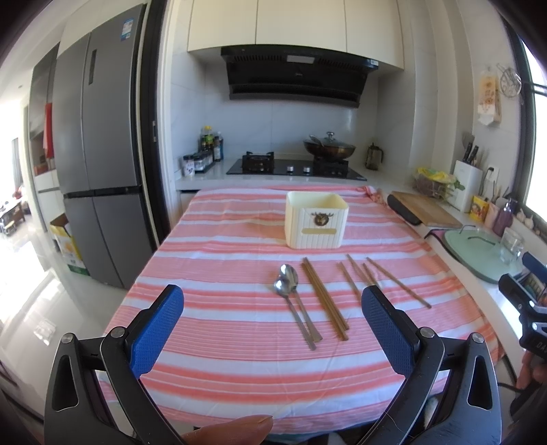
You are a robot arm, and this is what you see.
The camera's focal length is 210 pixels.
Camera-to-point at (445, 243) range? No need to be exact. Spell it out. Four hundred eighty-four millimetres.
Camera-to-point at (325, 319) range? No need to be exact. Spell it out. Three hundred seventy millimetres.
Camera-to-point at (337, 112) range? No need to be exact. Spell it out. One thousand three hundred fourteen millimetres.
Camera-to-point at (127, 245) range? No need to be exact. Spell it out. One thousand seventy-nine millimetres.
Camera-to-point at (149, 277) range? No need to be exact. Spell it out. Four hundred forty-seven millimetres.
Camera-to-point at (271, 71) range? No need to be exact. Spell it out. One thousand forty-three millimetres.
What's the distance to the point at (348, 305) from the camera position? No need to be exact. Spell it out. Three hundred ninety-eight millimetres.
